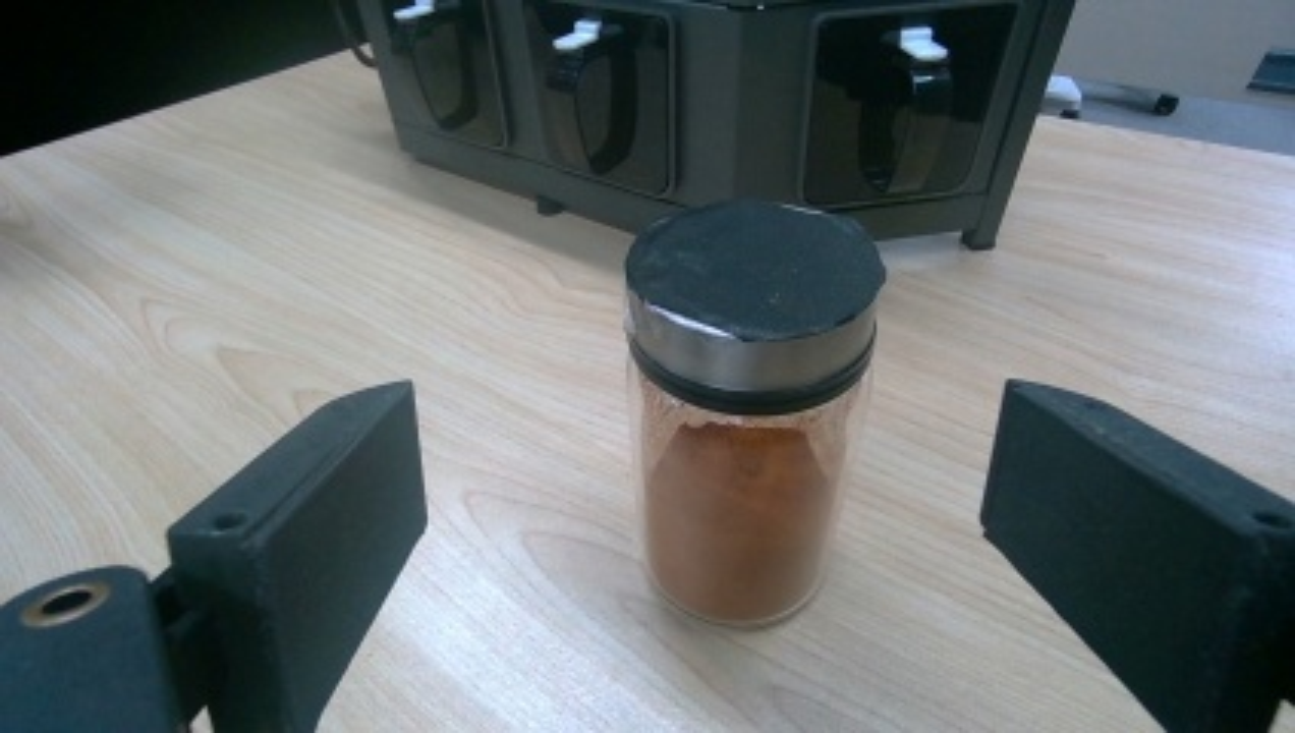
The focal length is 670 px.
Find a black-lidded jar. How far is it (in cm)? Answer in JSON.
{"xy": [752, 273], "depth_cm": 15.1}
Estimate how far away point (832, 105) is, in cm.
29.7
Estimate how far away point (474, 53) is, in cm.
37.7
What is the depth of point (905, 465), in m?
0.26
